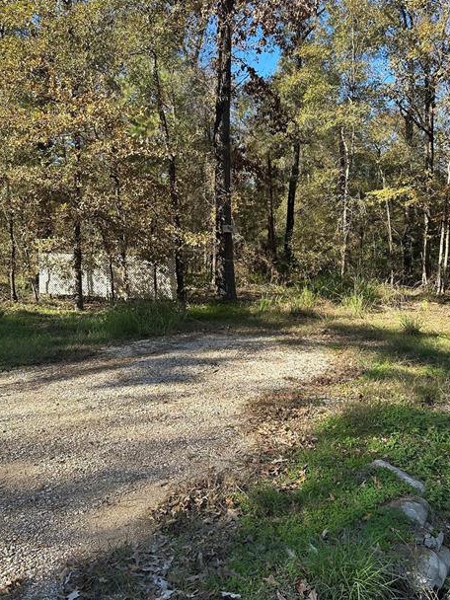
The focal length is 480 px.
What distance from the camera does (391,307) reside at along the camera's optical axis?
8318mm

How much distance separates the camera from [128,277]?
8768mm

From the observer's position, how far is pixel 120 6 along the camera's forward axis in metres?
7.38

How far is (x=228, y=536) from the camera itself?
2.16m

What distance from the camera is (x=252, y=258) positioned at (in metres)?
12.6

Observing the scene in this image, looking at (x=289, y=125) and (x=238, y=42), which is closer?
(x=238, y=42)

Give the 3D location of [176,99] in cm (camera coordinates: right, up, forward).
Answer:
(-95, 391, 932)

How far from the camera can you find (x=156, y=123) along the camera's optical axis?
311 inches

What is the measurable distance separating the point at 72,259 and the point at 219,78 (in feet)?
13.4

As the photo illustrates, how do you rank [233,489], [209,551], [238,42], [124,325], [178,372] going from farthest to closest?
[238,42] > [124,325] > [178,372] > [233,489] > [209,551]

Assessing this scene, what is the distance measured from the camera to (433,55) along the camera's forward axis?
991cm

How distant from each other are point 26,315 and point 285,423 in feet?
19.6

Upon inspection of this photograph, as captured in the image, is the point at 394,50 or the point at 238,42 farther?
the point at 394,50

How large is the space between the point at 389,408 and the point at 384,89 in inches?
383

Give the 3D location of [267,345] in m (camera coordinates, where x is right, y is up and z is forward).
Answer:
(0.51, -0.55, 5.73)

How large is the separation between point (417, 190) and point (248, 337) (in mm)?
6818

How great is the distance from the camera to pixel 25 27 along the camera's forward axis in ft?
25.3

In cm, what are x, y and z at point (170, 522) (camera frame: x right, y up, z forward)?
(-25, -103, 226)

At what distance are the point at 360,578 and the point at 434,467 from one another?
1.07 meters

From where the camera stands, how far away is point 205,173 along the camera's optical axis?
948 centimetres

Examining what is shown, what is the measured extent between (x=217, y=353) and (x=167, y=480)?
9.12ft

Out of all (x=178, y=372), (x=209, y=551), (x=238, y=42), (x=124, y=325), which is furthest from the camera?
(x=238, y=42)
